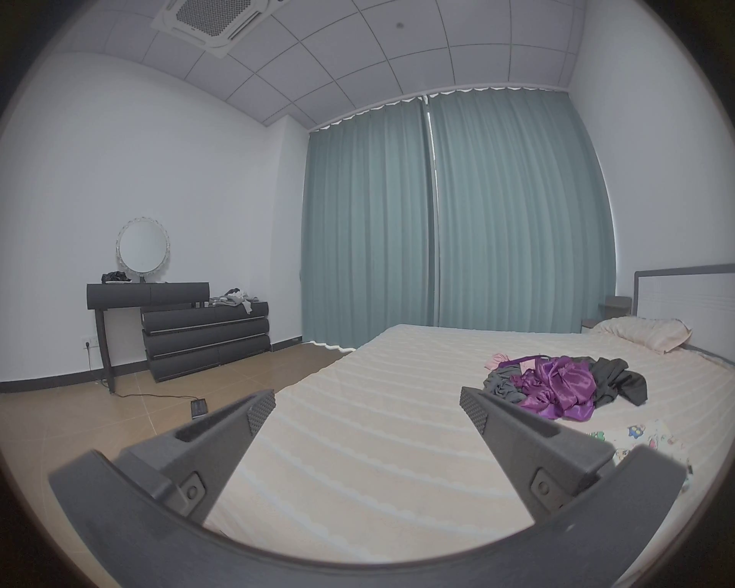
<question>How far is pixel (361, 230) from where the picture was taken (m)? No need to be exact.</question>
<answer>2.0 metres.</answer>
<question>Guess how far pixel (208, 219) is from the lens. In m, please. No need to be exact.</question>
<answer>1.6 metres.</answer>
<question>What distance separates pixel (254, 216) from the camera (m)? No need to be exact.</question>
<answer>2.0 metres.</answer>
